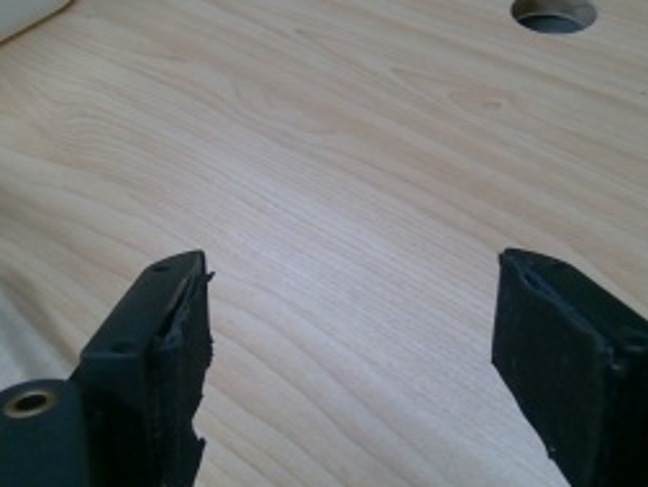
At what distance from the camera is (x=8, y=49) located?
0.376 meters

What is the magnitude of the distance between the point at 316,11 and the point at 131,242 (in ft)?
0.682

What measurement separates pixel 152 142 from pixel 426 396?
0.199 m

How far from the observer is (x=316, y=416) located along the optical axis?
20.4cm

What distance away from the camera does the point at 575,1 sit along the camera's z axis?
14.20 inches

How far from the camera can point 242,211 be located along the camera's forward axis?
26.9 cm

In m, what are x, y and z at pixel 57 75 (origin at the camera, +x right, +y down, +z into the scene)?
(-0.171, -0.108, 0.353)

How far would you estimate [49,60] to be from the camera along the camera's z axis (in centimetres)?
36.4

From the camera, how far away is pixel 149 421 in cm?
6.9

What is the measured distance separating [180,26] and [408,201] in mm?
217

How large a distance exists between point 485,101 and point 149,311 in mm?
265

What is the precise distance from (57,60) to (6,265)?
170mm

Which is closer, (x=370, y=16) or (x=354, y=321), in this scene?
(x=354, y=321)

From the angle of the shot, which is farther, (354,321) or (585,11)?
(585,11)

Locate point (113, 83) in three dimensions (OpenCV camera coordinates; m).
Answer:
(-0.131, -0.099, 0.342)

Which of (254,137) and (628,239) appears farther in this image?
(254,137)

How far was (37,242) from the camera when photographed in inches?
10.50

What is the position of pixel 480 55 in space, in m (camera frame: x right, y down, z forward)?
(0.091, -0.109, 0.327)

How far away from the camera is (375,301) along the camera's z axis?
0.765 ft

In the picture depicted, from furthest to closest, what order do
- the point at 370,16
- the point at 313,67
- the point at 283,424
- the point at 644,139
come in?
the point at 370,16 > the point at 313,67 > the point at 644,139 > the point at 283,424

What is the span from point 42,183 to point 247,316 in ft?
0.479

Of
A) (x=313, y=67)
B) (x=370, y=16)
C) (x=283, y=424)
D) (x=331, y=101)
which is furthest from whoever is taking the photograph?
(x=370, y=16)

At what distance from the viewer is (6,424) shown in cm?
6.0
